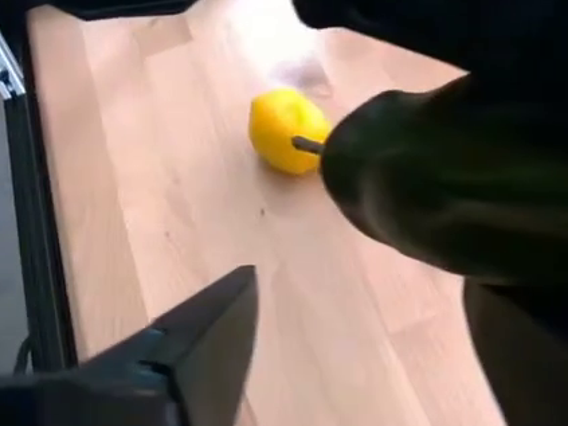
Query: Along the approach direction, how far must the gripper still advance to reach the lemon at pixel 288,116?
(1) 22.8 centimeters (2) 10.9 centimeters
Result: 1
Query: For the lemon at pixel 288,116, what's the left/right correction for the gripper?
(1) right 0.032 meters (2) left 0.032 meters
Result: 2
